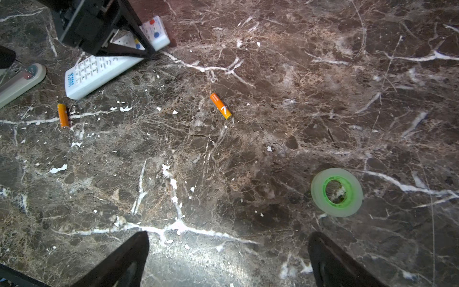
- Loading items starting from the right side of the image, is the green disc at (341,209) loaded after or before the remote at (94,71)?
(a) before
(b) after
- (a)
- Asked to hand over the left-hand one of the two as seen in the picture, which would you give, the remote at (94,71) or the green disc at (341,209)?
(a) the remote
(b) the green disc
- (a)
